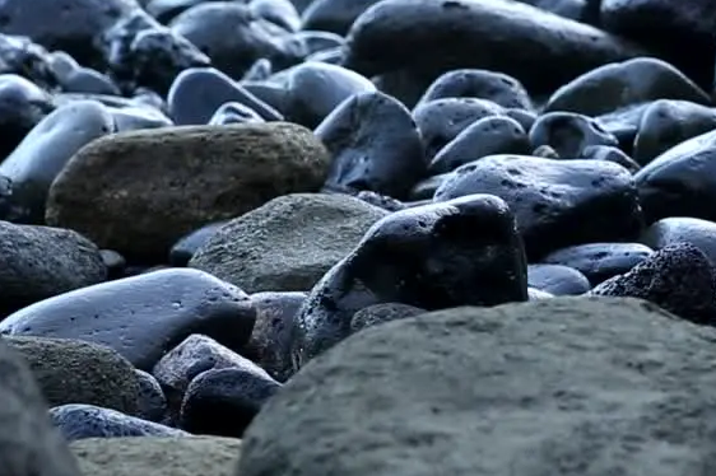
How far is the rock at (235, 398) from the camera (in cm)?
335.9
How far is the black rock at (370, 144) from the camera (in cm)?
524.6
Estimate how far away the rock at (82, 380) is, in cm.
339.5
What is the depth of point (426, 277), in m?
3.562
